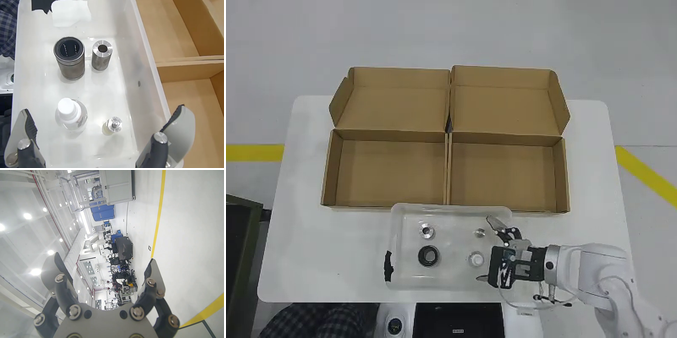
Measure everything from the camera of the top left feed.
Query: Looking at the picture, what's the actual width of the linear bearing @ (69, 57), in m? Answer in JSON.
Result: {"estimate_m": 0.046}
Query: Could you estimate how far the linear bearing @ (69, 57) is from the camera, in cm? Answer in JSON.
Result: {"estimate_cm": 20.1}
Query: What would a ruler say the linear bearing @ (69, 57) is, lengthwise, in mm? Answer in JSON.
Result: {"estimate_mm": 80}
